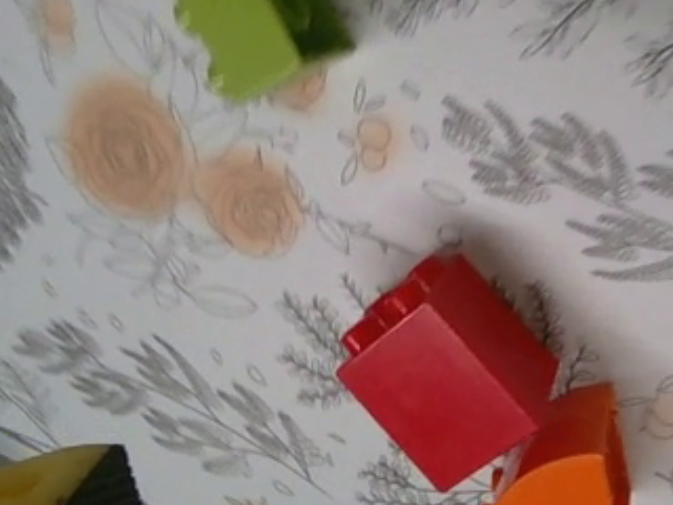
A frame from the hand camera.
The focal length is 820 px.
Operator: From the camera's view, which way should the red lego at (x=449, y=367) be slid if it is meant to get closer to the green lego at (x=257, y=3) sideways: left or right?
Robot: left
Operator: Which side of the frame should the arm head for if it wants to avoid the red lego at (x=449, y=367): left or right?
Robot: left
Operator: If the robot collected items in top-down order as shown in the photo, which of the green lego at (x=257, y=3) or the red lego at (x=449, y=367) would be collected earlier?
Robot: the green lego
